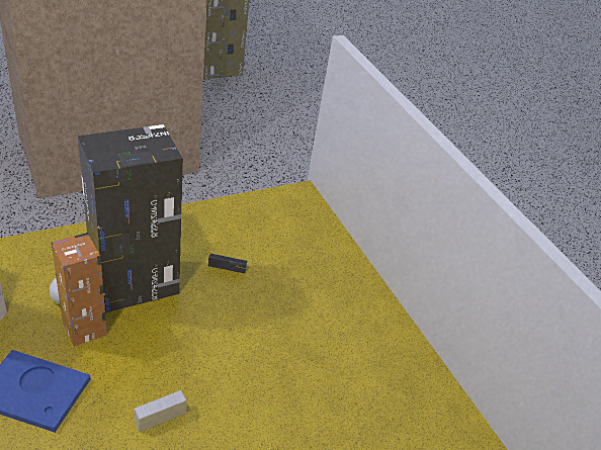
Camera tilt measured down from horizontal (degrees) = 41
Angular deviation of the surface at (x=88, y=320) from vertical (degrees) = 0
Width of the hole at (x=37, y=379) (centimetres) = 4.1
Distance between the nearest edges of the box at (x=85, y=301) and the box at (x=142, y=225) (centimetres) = 1.0
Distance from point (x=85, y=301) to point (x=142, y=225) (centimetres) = 11.9
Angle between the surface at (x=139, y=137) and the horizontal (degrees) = 0
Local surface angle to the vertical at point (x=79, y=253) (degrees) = 90
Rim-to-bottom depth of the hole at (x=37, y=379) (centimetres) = 0.4
